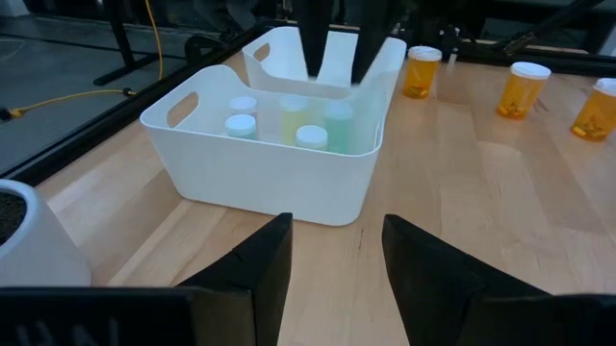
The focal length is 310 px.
1. What is the white cap at pixel (526,70)'s position relative to the fingertips, in the tool frame?
right: 26.7 cm / up: 4.7 cm / forward: 32.5 cm
